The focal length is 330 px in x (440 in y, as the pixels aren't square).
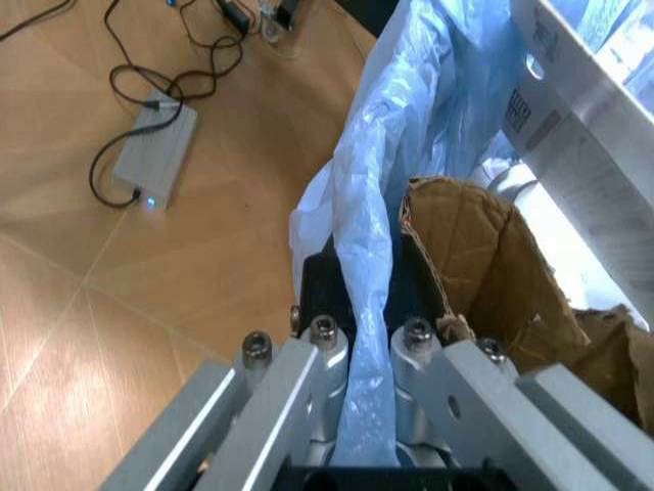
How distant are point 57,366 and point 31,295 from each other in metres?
0.133

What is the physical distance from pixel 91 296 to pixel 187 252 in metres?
0.227

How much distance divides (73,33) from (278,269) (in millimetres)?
784

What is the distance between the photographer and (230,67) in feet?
3.872

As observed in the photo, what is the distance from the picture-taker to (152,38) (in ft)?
3.497

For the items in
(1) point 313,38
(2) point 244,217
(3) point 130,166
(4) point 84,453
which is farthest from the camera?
(1) point 313,38

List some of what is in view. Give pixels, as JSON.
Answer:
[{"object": "small dark label", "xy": [518, 110]}, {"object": "blue bag", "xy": [409, 133]}]

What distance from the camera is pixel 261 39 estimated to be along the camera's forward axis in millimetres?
1305

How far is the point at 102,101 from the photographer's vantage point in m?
0.918

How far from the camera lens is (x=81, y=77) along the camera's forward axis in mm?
915

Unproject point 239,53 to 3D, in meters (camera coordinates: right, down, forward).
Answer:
(-0.319, -0.543, 1.222)

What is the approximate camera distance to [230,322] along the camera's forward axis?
34.53 inches

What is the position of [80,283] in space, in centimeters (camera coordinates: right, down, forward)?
(-56.1, 5.9, 75.0)

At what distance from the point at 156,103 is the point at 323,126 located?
59.9 centimetres

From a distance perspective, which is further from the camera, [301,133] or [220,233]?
[301,133]

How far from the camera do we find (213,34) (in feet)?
3.917

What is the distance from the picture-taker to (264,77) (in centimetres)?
124.1

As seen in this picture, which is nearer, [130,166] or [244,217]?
[130,166]
